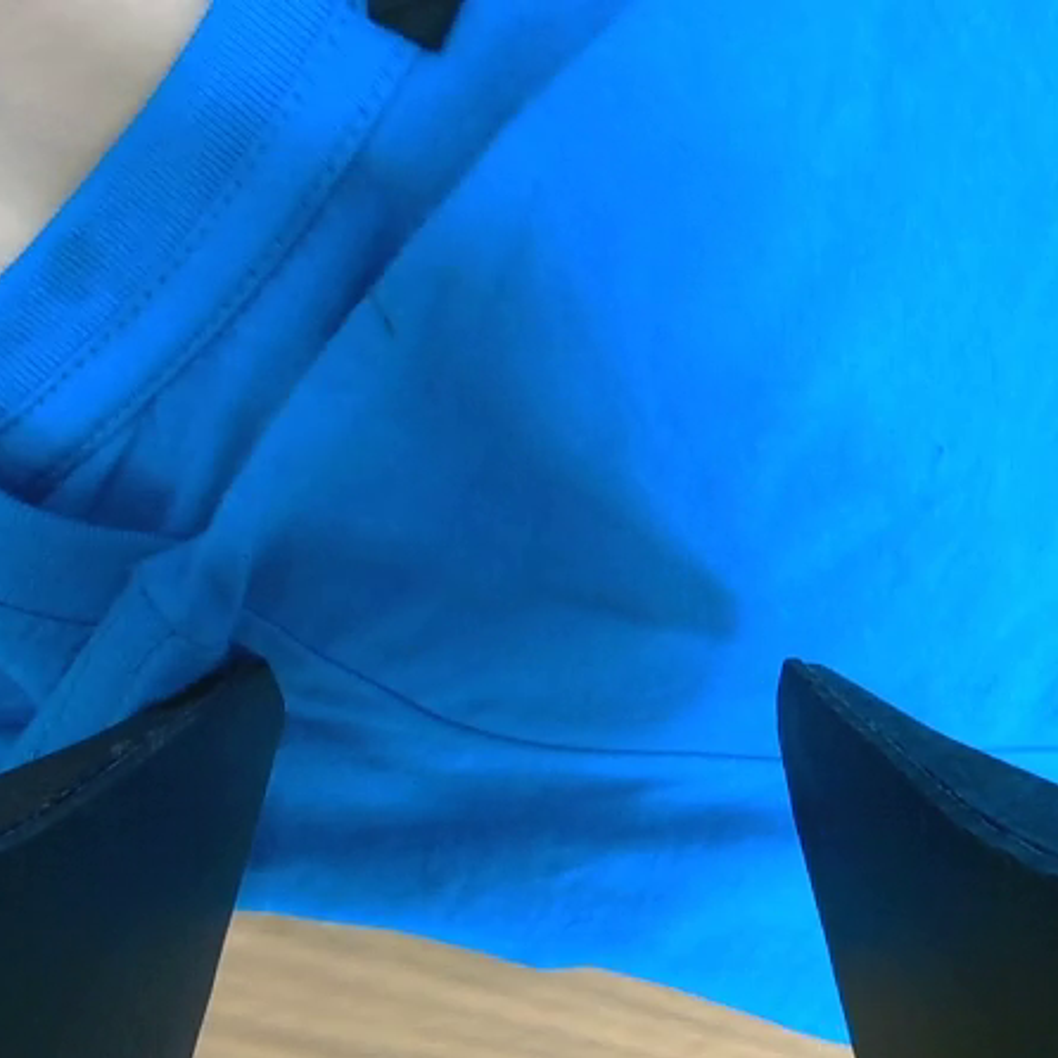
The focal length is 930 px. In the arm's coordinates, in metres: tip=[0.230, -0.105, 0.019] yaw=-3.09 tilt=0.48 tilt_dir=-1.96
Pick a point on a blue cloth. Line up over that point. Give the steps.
Blue cloth: pixel (537, 380)
Where the gripper would land: (514, 654)
Gap right in the picture: about 0.004 m
Gap up in the picture: about 0.047 m
Picture right, in the arm's axes = (cos(yaw), sin(yaw)) = (cos(-3.09), sin(-3.09)) = (-0.999, -0.052)
Picture up, in the arm's axes = (-sin(yaw), cos(yaw)) = (0.052, -0.999)
Move = gap right * picture right + gap up * picture up = 0.004 * (-0.999, -0.052) + 0.047 * (0.052, -0.999) = (-0.002, -0.047) m
Target = tip + move = (0.230, -0.105) + (-0.002, -0.047) = (0.228, -0.152) m
Distance to move = sqrt((-0.002)^2 + (-0.047)^2) = 0.047 m
Lined up already (within 0.02 m)? 0.047 >= 0.02, so no
